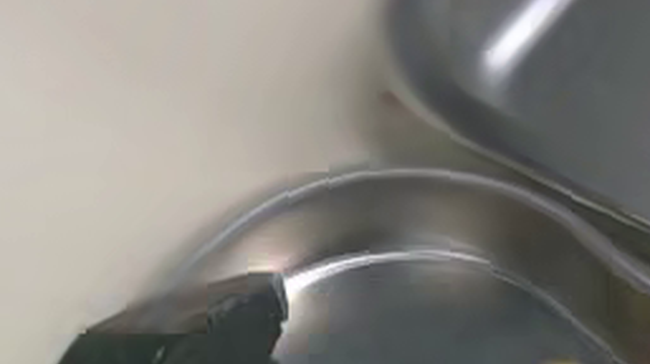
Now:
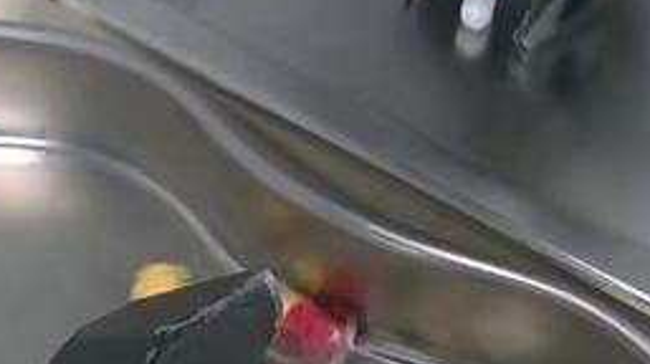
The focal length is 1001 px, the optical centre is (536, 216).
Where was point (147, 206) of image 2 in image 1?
[534, 305]
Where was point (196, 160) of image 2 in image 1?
[576, 269]
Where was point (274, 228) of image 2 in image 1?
[643, 324]
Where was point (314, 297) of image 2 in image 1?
out of view
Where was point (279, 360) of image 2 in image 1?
out of view
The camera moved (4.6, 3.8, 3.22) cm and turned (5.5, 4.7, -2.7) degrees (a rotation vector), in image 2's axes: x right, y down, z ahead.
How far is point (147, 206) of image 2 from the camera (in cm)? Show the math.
Same point in image 1: (534, 305)
Lens distortion: small
Without the rotation = (534, 305) rotated by (-5.5, -4.7, 2.7) degrees = (445, 401)
Parallax in x = 445 - 147 = 298 px
Pixels from centre = 445 - 536 = -91 px
Depth = (focal length · move right - pixels from centre · move ahead) / parallax = (1001 · 4.6 - (-91) · 3.22) / 298 = (4604.6 - (-293.02)) / 298 = 4897.62 / 298 = 16.4 cm
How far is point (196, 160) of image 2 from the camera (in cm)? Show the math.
Same point in image 1: (576, 269)
Lens distortion: small
Without the rotation = (576, 269) rotated by (-5.5, -4.7, 2.7) degrees = (489, 366)
Parallax in x = 489 - 196 = 293 px
Pixels from centre = 489 - 536 = -47 px
Depth = (focal length · move right - pixels from centre · move ahead) / parallax = (1001 · 4.6 - (-47) · 3.22) / 293 = (4604.6 - (-151.34)) / 293 = 4755.94 / 293 = 16.2 cm
